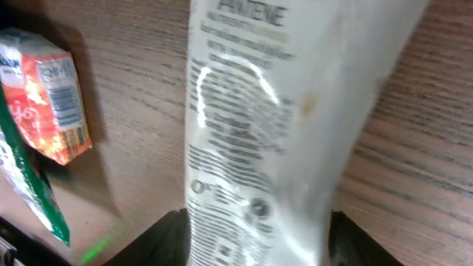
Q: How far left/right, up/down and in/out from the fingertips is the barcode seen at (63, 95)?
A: left: 4.5 inches; up: 0.8 inches; forward: 3.2 inches
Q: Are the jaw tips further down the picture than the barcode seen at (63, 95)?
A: yes
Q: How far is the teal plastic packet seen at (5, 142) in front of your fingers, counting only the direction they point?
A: about 3.0 inches
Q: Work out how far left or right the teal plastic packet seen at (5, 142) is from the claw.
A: left: 6.0 inches
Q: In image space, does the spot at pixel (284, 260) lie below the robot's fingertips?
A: yes
